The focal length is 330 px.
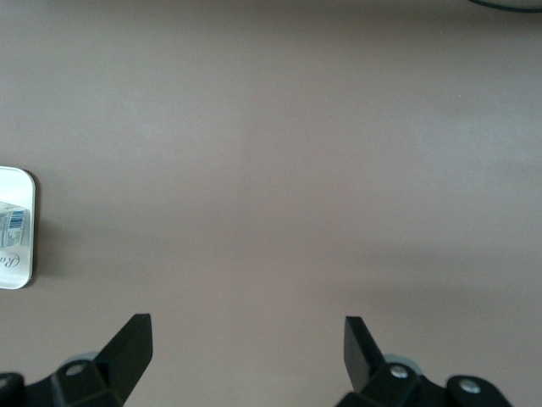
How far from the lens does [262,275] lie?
58.0 cm

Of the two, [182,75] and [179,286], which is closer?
[182,75]

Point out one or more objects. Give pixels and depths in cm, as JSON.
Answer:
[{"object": "tray", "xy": [17, 228], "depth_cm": 57.0}]

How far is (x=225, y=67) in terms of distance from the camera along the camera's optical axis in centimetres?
54.8

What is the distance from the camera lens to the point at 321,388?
1.953 ft

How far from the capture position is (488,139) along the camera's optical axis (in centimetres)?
54.2

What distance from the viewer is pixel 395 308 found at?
0.57 m

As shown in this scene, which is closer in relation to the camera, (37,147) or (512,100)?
(512,100)

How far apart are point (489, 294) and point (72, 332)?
2.482 ft

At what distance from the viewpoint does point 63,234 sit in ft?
1.93

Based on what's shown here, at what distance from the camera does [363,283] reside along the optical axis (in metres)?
0.57

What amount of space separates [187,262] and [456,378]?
20.78 inches

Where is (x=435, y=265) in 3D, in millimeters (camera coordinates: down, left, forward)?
(106, -282, 566)

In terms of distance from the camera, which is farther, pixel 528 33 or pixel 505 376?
pixel 505 376

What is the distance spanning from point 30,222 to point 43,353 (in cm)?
25.0

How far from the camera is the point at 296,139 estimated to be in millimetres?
555

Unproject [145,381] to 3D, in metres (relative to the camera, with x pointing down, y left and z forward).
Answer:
(0.332, 0.240, 0.609)

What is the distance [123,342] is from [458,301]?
1.964 ft
